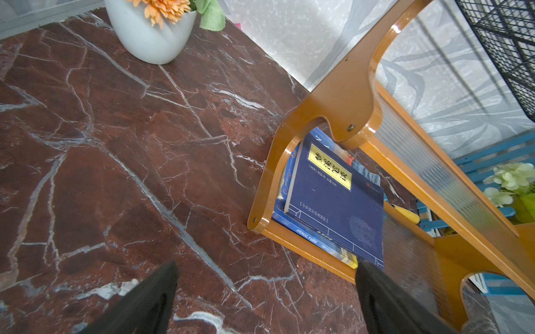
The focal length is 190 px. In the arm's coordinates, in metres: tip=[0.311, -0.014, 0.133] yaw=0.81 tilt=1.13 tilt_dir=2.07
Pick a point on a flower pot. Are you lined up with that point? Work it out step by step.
Flower pot: pixel (155, 44)
Going straight down, the gripper lands at: (198, 283)
Offset right in the image ≈ -0.108 m
Offset up in the image ≈ 0.230 m
Image right, in the arm's axes = (cos(yaw), sin(yaw)) = (cos(0.81), sin(0.81)) = (0.689, 0.724)
Image up, in the arm's axes = (-sin(yaw), cos(yaw)) = (-0.724, 0.689)
Move = offset right × image right + offset up × image up = -0.108 × (0.689, 0.724) + 0.230 × (-0.724, 0.689) = (-0.241, 0.080) m
Goal = tip + move = (0.311, -0.014) + (-0.241, 0.080) = (0.070, 0.066) m
Distance to move = √((-0.241)² + 0.080²) = 0.254 m
Lined up (within 0.02 m)? 0.254 ≥ 0.02, so no
